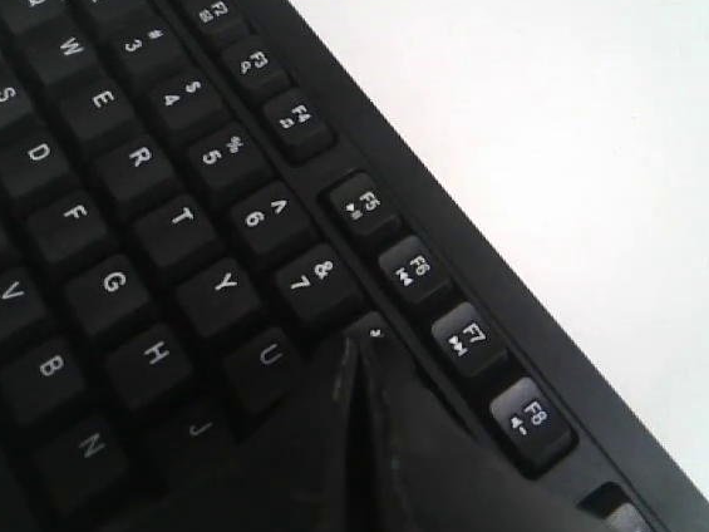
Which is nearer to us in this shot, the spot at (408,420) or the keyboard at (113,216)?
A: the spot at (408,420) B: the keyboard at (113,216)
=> A
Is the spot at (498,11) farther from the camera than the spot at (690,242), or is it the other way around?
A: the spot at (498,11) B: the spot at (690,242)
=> A
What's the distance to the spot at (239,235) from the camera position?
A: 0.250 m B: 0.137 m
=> B
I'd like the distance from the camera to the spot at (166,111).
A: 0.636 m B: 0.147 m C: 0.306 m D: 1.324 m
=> B
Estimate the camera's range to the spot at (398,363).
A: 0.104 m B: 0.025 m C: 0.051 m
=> A
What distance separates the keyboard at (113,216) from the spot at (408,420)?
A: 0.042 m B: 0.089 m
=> B
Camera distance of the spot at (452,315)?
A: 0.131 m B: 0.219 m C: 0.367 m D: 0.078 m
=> A
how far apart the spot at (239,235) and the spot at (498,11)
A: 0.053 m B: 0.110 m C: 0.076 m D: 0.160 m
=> B
